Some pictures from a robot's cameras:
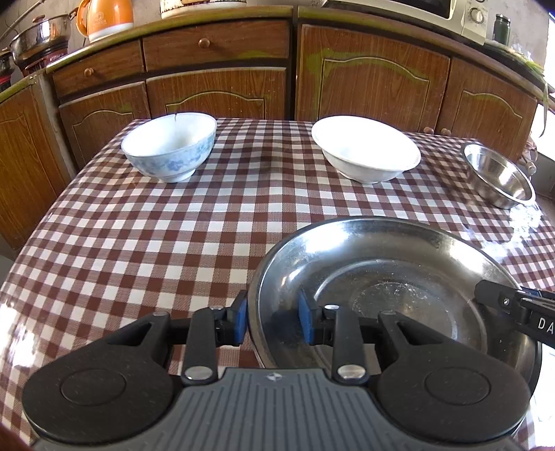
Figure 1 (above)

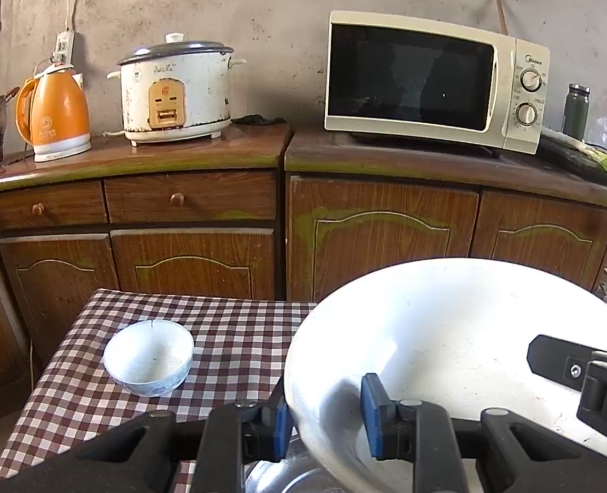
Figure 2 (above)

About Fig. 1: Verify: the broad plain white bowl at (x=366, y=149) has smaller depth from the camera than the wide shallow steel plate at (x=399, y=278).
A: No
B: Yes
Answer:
A
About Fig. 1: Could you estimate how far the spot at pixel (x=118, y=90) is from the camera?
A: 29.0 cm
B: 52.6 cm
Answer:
B
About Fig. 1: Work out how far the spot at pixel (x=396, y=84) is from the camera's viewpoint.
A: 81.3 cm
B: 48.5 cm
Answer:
B
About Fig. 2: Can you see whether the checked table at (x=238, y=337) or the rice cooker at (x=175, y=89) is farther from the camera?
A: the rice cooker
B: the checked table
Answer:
A
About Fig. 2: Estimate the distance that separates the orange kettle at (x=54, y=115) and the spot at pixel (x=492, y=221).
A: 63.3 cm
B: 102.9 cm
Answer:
B
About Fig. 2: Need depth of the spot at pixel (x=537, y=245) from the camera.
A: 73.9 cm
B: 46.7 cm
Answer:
A
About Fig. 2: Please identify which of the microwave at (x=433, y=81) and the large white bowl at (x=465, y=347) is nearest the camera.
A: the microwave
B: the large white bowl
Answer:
B
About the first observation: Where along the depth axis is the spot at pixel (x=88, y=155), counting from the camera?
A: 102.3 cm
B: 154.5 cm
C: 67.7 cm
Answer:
C
